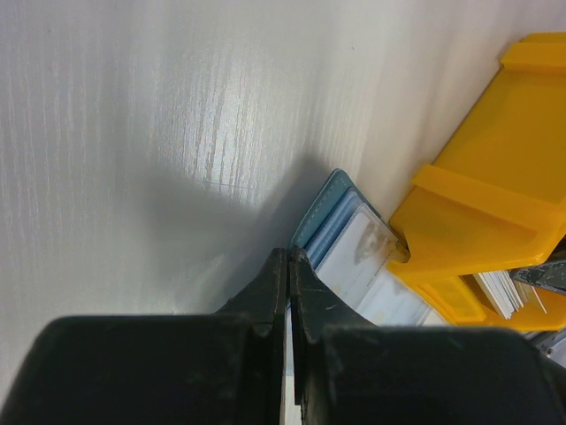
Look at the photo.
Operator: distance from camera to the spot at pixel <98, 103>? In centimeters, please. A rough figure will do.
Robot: 10 centimeters
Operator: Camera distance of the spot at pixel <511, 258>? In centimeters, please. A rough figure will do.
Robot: 15 centimeters
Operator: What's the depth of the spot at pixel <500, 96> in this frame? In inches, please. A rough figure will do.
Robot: 8 inches
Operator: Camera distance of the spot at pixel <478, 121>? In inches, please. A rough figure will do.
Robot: 8 inches
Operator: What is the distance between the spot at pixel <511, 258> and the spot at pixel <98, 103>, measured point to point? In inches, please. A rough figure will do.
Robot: 7 inches
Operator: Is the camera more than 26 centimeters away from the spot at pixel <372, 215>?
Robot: No
